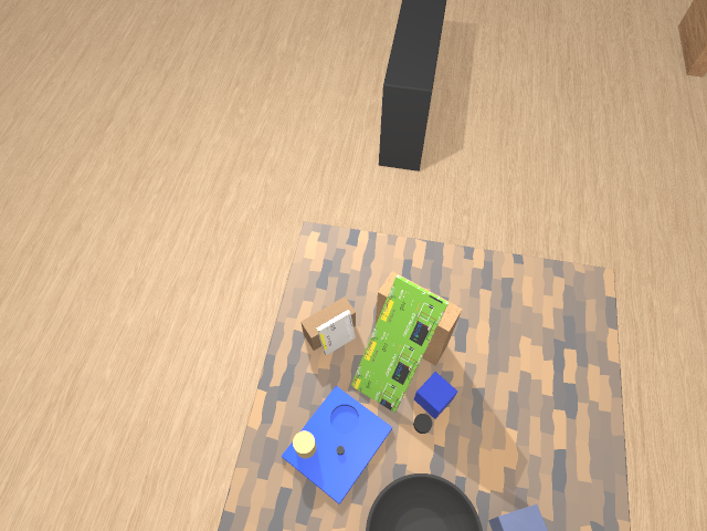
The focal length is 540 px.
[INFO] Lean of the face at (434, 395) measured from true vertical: 90 degrees
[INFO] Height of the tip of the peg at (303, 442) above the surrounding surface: 3.9 cm
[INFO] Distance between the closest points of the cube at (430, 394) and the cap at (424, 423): 0.6 cm
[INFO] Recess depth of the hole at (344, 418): 0.9 cm
